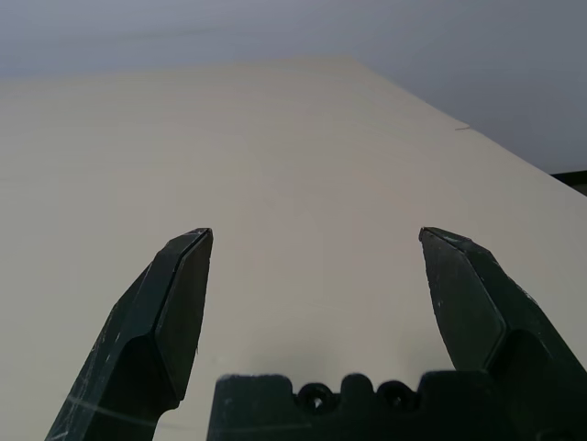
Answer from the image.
Question: The spot at pixel (87, 102) is how far from the camera?
Answer: Approx. 0.659m.

Question: Estimate the camera's range to the spot at pixel (229, 362).
Answer: Approx. 0.188m.

Question: distance from camera to the spot at pixel (290, 214)?
Answer: Approx. 0.304m.

Question: The spot at pixel (87, 102) and the spot at pixel (495, 97): distance?
Answer: Approx. 1.040m.

Question: What's the distance to the spot at pixel (303, 241) from the camera position?
Answer: Approx. 0.273m.

Question: Give me the range from the camera to the spot at pixel (435, 273).
Answer: Approx. 0.110m.

Question: Need depth of the spot at pixel (470, 118) from the camera.
Answer: Approx. 1.050m.

Question: distance camera the spot at pixel (495, 97)
Answer: Approx. 1.026m.

